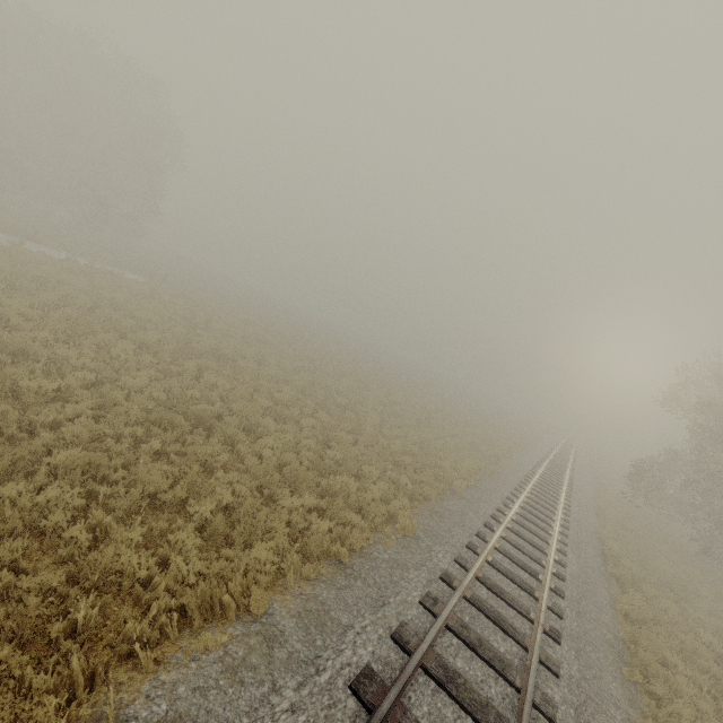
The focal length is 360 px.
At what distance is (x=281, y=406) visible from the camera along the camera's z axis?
13.9 metres

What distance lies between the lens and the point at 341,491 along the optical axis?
9.91 m

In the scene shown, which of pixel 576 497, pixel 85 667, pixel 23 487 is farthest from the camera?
pixel 576 497

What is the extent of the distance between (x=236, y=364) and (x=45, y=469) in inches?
396

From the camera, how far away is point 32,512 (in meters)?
5.48

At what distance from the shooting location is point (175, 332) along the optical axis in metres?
17.7

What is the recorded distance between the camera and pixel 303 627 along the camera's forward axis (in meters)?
5.37

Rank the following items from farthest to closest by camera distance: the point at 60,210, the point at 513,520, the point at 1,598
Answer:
the point at 60,210 > the point at 513,520 > the point at 1,598

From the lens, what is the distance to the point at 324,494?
10125mm

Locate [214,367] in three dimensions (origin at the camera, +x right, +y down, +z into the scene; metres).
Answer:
(-6.25, 0.26, 15.32)

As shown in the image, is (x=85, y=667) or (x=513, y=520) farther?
(x=513, y=520)

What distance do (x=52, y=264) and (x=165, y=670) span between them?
71.1 ft

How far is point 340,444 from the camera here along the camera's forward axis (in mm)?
13469

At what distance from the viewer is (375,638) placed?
18.3 feet

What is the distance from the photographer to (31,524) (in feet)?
17.5

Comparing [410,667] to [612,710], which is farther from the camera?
[612,710]

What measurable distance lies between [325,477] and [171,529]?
4.73m

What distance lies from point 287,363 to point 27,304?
467 inches

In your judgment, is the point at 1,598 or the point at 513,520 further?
the point at 513,520
